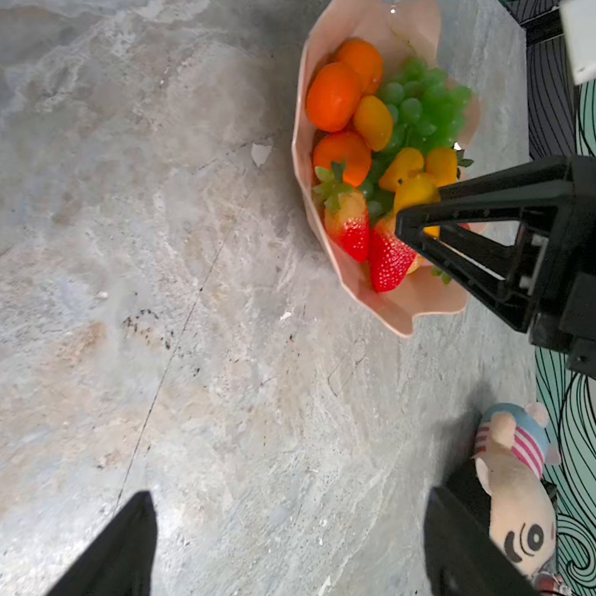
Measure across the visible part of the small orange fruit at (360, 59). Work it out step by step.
True span ≈ 3.8 cm
Edges: (345, 41), (380, 83)
Apparent span = √((380 - 345)² + (83 - 41)²) = 55 px
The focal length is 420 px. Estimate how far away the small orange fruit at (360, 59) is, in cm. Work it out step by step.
Distance from the camera = focal length · true span / apparent span = 420 · 3.8 / 55 = 29.0 cm
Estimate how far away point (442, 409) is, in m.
0.464
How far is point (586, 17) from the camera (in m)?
0.157
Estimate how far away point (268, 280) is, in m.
0.305
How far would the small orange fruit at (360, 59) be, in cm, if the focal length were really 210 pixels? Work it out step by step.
Distance from the camera = focal length · true span / apparent span = 210 · 3.8 / 55 = 14.5 cm
